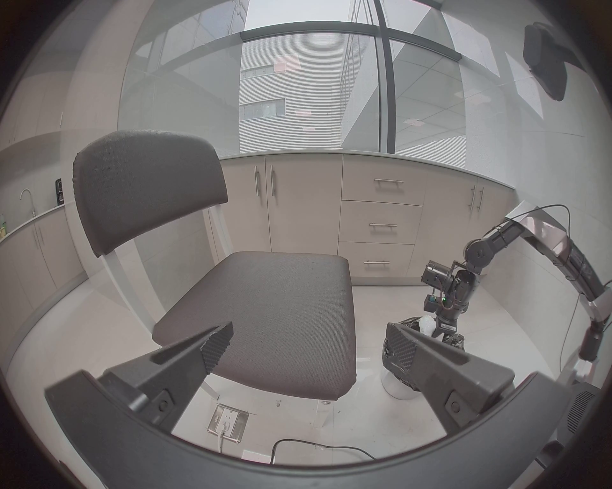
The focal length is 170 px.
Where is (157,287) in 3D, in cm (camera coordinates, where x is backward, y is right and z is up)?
(-55.9, -65.3, -18.9)

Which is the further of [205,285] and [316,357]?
[205,285]

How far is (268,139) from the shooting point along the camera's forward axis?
1177mm

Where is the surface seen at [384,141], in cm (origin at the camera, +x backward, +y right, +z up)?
(-103.1, 58.2, 77.0)

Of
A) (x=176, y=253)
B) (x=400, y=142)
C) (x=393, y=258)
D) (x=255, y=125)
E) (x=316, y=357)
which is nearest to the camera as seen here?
(x=316, y=357)

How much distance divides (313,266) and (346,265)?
96 millimetres

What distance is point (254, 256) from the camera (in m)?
0.481

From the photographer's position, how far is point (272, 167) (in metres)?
0.746

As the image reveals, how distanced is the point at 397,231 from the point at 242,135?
136.9 centimetres

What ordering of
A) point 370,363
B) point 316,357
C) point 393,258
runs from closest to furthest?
point 316,357
point 370,363
point 393,258

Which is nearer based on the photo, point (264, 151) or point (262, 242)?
point (264, 151)

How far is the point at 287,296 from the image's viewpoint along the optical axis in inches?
12.55

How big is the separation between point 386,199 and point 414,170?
0.213 metres

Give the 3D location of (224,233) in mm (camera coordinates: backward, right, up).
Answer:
(-494, -261, 36)

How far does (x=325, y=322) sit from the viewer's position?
260 millimetres

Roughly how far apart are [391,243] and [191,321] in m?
0.923

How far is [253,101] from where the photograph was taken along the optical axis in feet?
3.430

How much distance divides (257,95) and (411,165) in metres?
1.279

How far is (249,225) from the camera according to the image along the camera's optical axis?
0.882m

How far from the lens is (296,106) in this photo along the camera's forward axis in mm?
1054

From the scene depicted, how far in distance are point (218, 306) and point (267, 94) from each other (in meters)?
1.523

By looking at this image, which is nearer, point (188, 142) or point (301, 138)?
point (188, 142)

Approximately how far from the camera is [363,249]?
0.883 m
